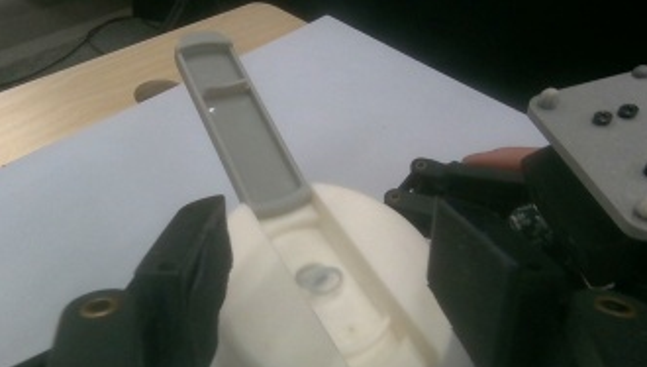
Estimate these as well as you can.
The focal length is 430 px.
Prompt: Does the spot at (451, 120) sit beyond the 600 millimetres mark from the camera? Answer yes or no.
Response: no

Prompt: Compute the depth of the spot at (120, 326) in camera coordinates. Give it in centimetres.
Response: It's 5.8 centimetres away.

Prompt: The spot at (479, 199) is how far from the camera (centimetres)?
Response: That's 18.8 centimetres.

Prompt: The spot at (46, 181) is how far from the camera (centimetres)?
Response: The depth is 26.6 centimetres.

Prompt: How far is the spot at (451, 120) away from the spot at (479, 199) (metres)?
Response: I'd say 0.263 metres.

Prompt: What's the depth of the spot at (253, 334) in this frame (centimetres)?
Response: I'd say 11.5 centimetres.

